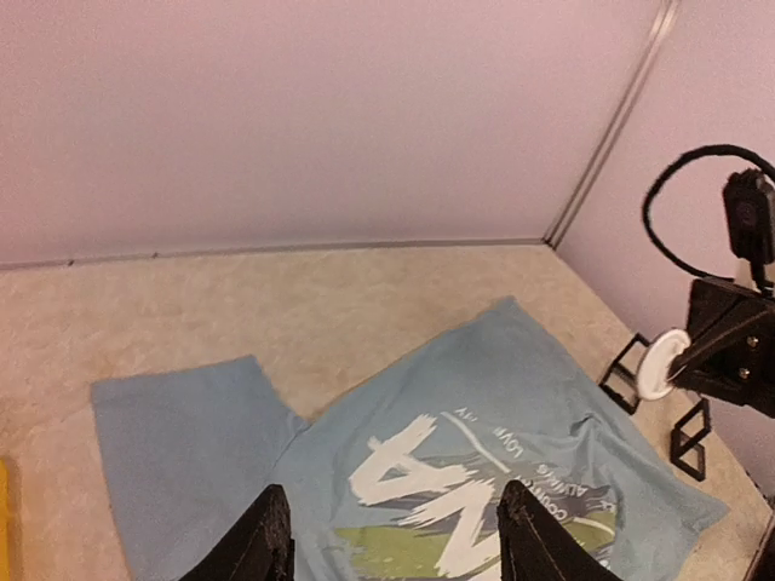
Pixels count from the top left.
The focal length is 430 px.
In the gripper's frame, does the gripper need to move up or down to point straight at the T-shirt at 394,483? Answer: down
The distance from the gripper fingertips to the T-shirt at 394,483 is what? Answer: roughly 11.5in
